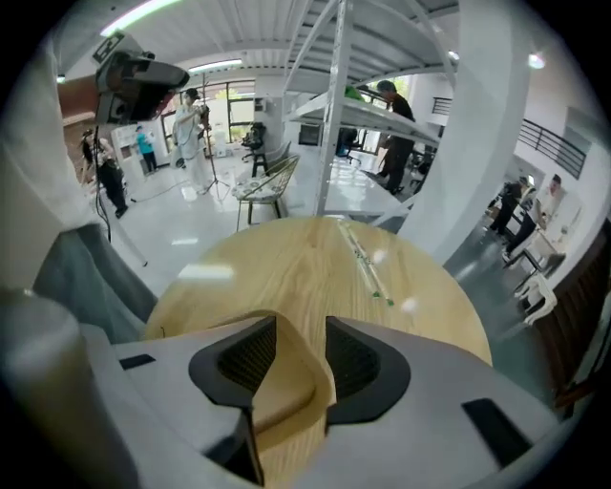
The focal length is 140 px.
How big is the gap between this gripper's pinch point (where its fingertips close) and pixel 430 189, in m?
0.71

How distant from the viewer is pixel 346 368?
0.257 ft

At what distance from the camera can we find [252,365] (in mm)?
72

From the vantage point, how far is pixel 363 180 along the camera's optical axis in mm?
964

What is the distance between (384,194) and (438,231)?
465 mm

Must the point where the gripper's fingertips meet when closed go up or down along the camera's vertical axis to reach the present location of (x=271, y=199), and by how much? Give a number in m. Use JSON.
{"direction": "up", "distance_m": 0.368}

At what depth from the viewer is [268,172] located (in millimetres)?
1185

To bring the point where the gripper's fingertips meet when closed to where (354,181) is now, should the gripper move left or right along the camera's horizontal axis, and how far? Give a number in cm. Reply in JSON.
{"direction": "right", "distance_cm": 35.4}

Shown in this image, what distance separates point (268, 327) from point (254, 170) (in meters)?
1.32

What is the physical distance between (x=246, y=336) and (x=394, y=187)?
2.37m

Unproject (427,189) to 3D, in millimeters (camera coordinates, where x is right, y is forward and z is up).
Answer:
(525, 483, 235)

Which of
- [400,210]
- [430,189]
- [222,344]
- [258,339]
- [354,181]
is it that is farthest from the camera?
[354,181]

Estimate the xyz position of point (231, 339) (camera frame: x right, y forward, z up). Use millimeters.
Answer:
(-39, 63, -50)

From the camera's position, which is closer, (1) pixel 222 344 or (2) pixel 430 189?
(1) pixel 222 344

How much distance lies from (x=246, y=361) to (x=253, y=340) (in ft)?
0.04

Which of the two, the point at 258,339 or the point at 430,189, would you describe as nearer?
the point at 258,339

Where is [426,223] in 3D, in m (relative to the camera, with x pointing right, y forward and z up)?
(0.531, 0.514, 0.094)

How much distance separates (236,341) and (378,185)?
114.8 centimetres

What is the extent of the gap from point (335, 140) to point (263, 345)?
1.642 feet

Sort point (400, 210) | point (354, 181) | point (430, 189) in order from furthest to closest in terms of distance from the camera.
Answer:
point (354, 181), point (400, 210), point (430, 189)

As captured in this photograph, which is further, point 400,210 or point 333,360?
point 400,210

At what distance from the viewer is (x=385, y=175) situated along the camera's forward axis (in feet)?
7.05

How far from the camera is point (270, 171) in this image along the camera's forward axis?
1.18 meters

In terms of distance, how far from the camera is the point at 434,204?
0.46 meters

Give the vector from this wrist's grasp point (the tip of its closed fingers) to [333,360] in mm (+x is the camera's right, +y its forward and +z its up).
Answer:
(29, -15, -36)

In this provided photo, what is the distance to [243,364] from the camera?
0.07 meters

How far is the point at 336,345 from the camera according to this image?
89mm
